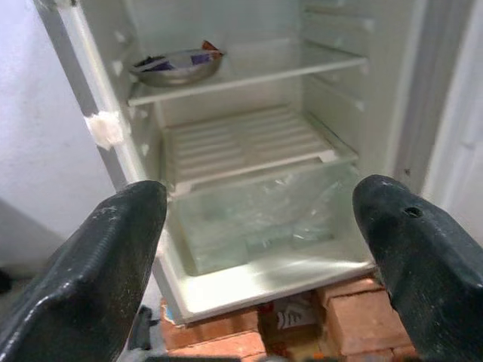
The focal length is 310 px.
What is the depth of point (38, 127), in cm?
72.3
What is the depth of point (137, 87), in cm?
48.4
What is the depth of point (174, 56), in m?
0.51
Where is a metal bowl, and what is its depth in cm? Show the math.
Pixel: (178, 66)
Edge pixels: (138, 78), (217, 69)
Size in pixels = √((217 − 138)² + (78 − 69)²) = 80 px
Physical size ≈ 12.4 cm
Distance from the camera = focal length × physical size ÷ size in pixels = 310 × 12.4 ÷ 80 = 48.0 cm
